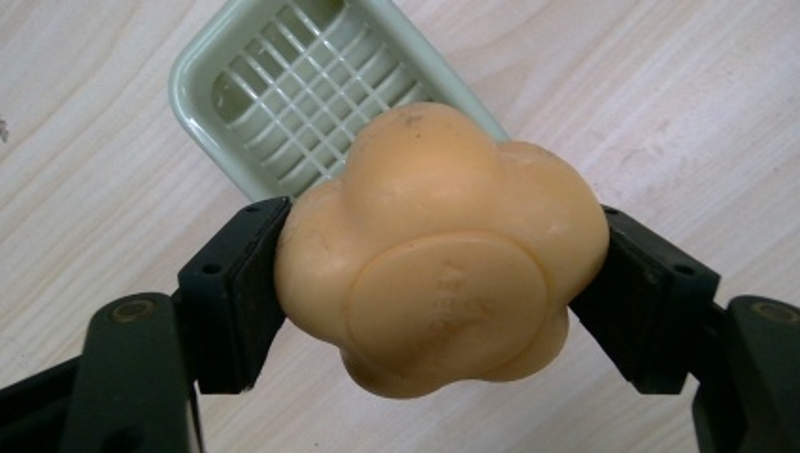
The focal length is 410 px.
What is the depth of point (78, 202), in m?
0.19
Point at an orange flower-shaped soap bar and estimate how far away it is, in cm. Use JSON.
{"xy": [442, 250], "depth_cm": 6.9}
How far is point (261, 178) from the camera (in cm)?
15.4
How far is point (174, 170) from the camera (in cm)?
18.4
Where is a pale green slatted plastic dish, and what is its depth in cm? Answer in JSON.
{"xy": [293, 70], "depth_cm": 16.1}
